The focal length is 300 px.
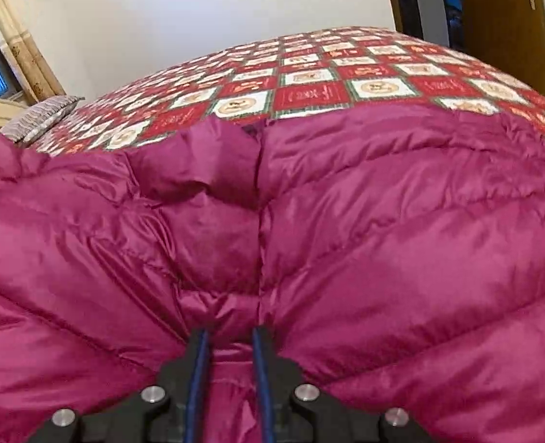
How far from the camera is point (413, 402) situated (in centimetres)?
8.6

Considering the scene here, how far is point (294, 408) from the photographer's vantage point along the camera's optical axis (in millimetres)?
71

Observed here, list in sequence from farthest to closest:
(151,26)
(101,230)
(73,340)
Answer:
(151,26), (101,230), (73,340)

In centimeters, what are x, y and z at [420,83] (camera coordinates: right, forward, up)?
(21.1, 34.9, 19.7)

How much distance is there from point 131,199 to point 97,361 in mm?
83

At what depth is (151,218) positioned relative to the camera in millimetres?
135

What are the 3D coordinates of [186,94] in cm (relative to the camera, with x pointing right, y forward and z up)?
(-15.8, 53.0, 25.4)

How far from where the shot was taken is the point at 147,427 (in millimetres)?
56

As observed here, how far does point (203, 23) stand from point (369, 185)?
2086 mm

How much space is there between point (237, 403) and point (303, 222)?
78 millimetres

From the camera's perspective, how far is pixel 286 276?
12.5cm

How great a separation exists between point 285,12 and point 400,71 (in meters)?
1.730

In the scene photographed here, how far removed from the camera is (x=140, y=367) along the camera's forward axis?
0.353ft

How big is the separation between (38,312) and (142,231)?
0.063 m

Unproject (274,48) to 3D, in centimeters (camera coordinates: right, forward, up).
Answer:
(2.5, 80.8, 53.4)

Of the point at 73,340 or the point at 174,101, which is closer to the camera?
the point at 73,340

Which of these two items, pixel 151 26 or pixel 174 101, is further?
pixel 151 26

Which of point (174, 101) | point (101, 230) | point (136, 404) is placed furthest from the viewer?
point (174, 101)

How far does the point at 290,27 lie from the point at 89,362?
2.163 m

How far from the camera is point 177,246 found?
13.1cm

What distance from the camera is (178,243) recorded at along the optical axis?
131mm

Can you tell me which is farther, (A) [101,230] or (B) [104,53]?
(B) [104,53]

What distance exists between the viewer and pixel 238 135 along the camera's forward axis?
0.507ft
